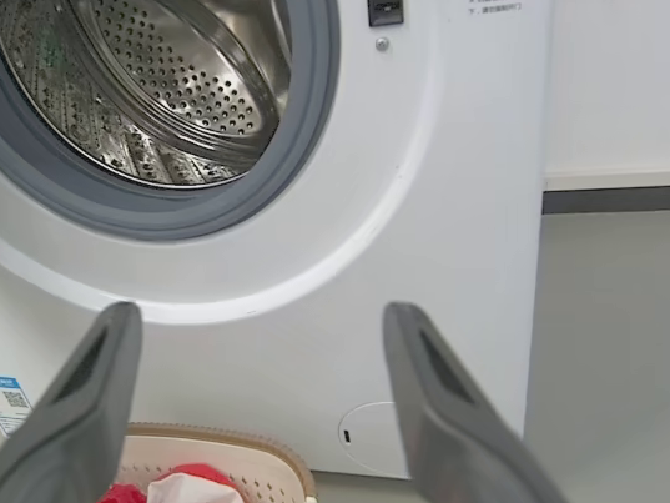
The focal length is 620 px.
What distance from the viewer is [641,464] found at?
66.3cm

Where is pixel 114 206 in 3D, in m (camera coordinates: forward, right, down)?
(0.538, -0.201, -0.042)

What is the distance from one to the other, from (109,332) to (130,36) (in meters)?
0.82

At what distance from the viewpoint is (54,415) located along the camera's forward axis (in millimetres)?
78

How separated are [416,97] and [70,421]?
389 mm

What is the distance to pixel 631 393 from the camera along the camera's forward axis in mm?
747

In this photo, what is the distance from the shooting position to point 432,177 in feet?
1.46

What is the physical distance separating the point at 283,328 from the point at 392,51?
0.25 meters

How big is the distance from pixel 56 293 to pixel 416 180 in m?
0.36

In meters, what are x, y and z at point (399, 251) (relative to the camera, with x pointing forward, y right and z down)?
(0.482, 0.047, 0.000)

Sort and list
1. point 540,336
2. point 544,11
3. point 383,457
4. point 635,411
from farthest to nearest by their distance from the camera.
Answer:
1. point 540,336
2. point 635,411
3. point 383,457
4. point 544,11

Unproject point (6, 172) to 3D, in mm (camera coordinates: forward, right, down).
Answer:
(527, -299, -73)

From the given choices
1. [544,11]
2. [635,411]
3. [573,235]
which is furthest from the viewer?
[573,235]

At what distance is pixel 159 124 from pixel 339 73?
0.50 meters

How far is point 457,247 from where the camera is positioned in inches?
18.61

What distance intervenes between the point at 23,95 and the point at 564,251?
0.80 m

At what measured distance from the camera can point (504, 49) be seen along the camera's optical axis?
1.291 ft

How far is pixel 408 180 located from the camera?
1.477 feet

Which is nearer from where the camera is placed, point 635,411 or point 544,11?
point 544,11

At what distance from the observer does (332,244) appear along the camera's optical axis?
506 millimetres

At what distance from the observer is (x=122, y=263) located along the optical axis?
556 millimetres

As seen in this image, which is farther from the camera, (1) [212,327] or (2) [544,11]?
(1) [212,327]

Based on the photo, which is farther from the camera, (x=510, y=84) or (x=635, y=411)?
(x=635, y=411)
